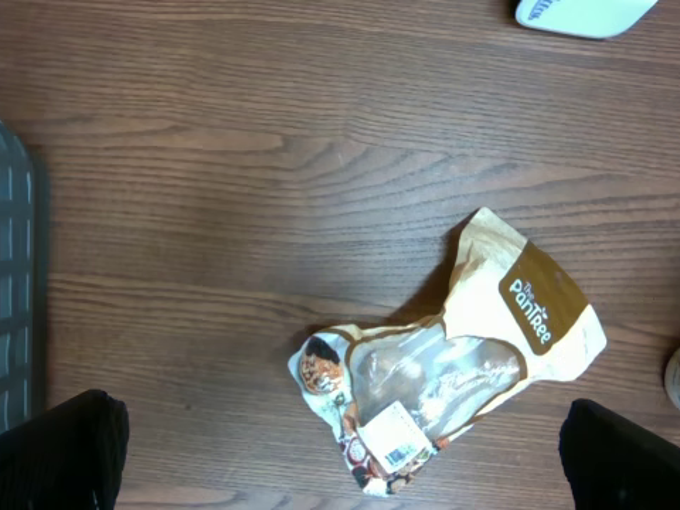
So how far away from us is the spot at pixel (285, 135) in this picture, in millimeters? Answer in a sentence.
The camera sees the spot at pixel (285, 135) at a depth of 358 millimeters.
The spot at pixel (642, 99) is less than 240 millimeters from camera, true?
No.
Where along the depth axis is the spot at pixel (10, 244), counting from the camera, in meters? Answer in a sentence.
The camera is separated from the spot at pixel (10, 244) by 0.284 meters.
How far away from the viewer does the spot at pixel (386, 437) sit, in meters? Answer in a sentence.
From the lens, the spot at pixel (386, 437) is about 0.339 meters away.
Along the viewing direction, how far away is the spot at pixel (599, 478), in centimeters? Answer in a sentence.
The spot at pixel (599, 478) sits 8.2 centimeters from the camera.
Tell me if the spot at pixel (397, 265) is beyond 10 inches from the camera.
Yes.
